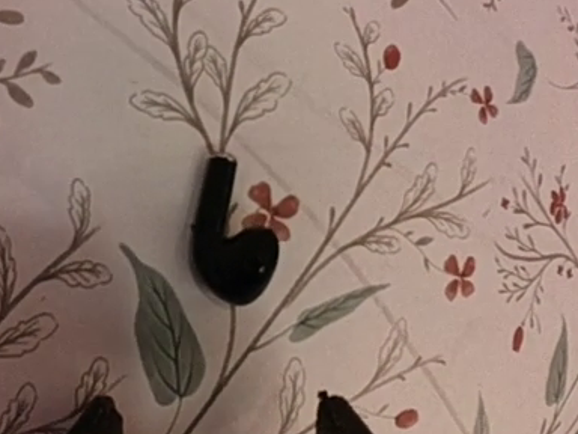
[request] From where this photo was taken, how far away is the spot at <574, 11>?
[reply] 0.190 m
[request] Farther one, the spot at <414, 302> or the spot at <33, 419>?
[reply] the spot at <414, 302>
[request] how far the spot at <77, 83> from the spot at <56, 362>
[reply] 0.058 m
